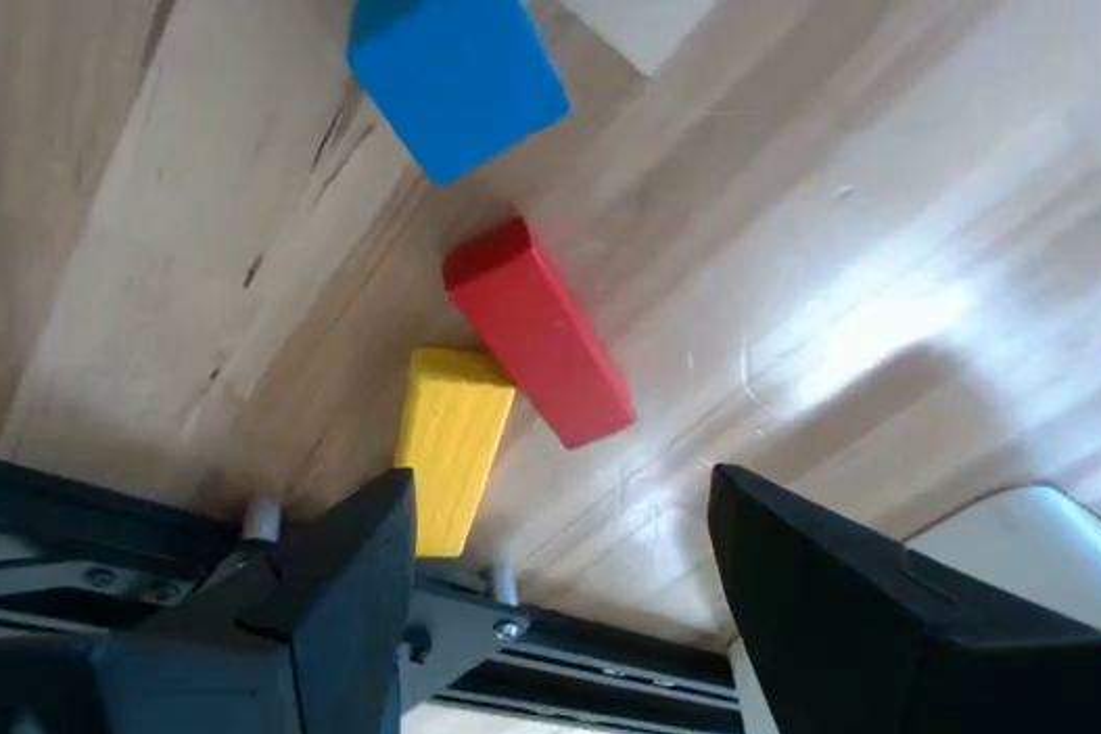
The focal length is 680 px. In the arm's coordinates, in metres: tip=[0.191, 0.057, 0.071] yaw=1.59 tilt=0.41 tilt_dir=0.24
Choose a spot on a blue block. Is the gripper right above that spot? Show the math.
Blue block: at (448, 55)
Where the gripper would land: (518, 236)
Offset right in the picture ≈ -0.015 m
Offset up in the picture ≈ 0.049 m
Picture right, in the arm's axes = (cos(yaw), sin(yaw)) = (cos(1.59), sin(1.59)) = (-0.019, 1.000)
Picture up, in the arm's axes = (-sin(yaw), cos(yaw)) = (-1.000, -0.019)
Move = offset right * picture right + offset up * picture up = -0.015 * (-0.019, 1.000) + 0.049 * (-1.000, -0.019) = (-0.049, -0.016) m
Target = tip + move = (0.191, 0.057) + (-0.049, -0.016) = (0.142, 0.041) m
Length of the move = sqrt((-0.049)^2 + (-0.016)^2) = 0.052 m
Lined up (within 0.02 m)? 0.052 >= 0.02, so no
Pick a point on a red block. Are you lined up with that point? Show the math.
Red block: at (523, 312)
Where the gripper would land: (518, 236)
Offset right in the picture ≈ 0.001 m
Offset up in the picture ≈ -0.020 m
Picture right, in the arm's axes = (cos(yaw), sin(yaw)) = (cos(1.59), sin(1.59)) = (-0.019, 1.000)
Picture up, in the arm's axes = (-sin(yaw), cos(yaw)) = (-1.000, -0.019)
Move = offset right * picture right + offset up * picture up = 0.001 * (-0.019, 1.000) + (-0.020) * (-1.000, -0.019) = (0.020, 0.001) m
Target = tip + move = (0.191, 0.057) + (0.020, 0.001) = (0.211, 0.058) m
Length of the move = sqrt(0.020^2 + 0.001^2) = 0.02002 m
Lined up (within 0.02 m)? 0.02002 >= 0.02, so no
